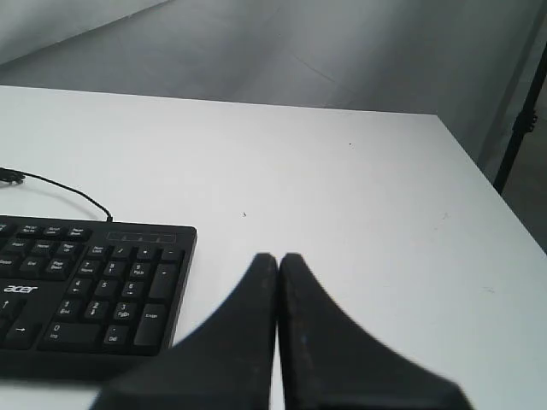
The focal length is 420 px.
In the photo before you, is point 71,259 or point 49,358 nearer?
point 49,358

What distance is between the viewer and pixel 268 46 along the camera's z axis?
2.857 feet

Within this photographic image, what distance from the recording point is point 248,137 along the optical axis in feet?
1.920

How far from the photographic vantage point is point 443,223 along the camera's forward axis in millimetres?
456

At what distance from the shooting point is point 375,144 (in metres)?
0.603

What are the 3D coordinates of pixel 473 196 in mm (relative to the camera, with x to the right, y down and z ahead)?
(240, 11, 507)

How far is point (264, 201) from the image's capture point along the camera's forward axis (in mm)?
461

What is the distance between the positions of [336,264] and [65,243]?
23.2cm

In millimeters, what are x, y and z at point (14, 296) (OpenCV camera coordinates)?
(-183, 77, 302)

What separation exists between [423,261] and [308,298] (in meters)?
0.343

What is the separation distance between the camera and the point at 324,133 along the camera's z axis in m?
0.621

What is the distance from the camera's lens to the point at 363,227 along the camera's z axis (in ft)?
1.435

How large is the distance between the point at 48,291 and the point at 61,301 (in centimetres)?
1.6

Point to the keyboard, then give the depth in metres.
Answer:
(86, 286), 0.312 metres

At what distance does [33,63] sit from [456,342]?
34.26 inches

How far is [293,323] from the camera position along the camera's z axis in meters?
0.080

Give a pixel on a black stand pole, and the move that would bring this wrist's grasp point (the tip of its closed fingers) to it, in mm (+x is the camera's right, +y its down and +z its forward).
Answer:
(523, 110), offset (535, -200, 791)

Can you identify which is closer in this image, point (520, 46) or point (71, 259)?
point (71, 259)

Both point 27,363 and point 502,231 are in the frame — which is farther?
point 502,231
